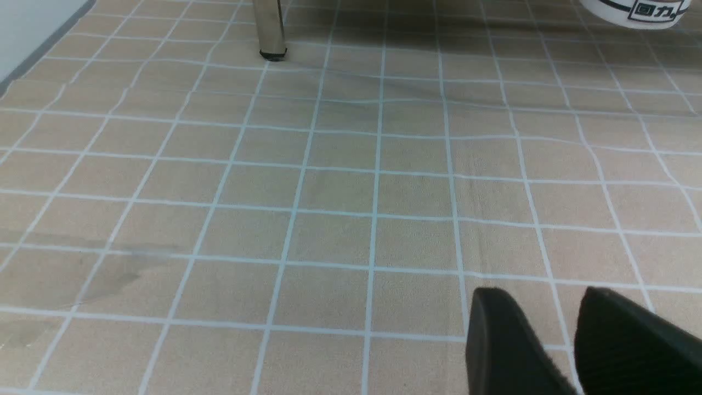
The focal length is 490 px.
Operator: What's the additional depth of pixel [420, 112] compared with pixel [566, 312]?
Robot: 12.9 cm farther.
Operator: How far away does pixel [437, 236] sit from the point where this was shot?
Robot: Somewhere near 29.9 cm.
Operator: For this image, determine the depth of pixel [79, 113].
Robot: It's 38.1 cm away.
